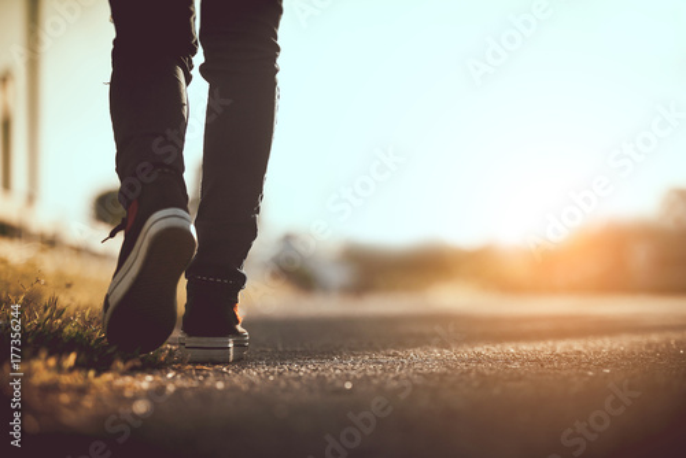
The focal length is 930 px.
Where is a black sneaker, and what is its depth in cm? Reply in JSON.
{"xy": [150, 268], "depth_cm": 101.5}
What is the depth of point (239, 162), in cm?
119.9
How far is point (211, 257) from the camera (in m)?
1.194
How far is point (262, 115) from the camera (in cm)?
121.4
